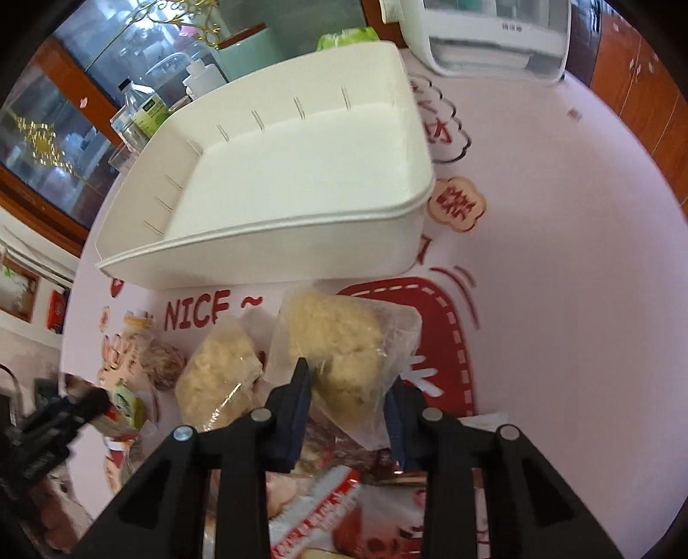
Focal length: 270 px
[request] How far away does the spot at pixel 224,250 sit from the point where this was shot (centimetres)? Number only.
[reply] 14.1
[request] Camera distance of the spot at pixel 168,241 (centimetres)? Number only.
[reply] 13.1
[request] please estimate depth for the spot at pixel 539,427
Measure in centimetres. Number only.
[reply] 12.4
[request] which is nearer, the spot at pixel 532,172 or the spot at pixel 128,353
[reply] spot at pixel 532,172
